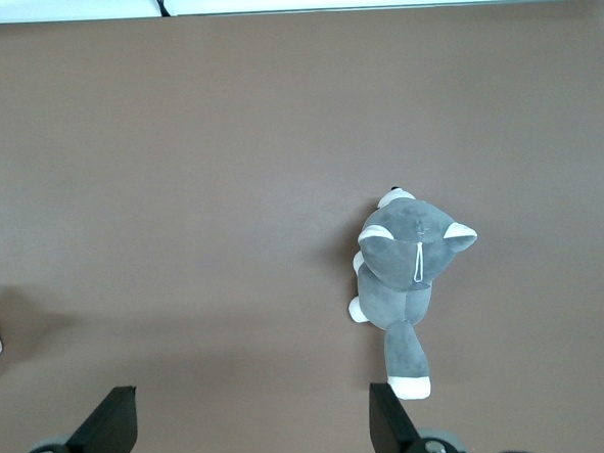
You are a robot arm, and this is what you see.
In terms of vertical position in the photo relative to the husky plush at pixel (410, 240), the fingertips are further down.
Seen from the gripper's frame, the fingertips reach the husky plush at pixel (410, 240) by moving 16.6 cm to the right, 3.2 cm up and 30.2 cm forward.
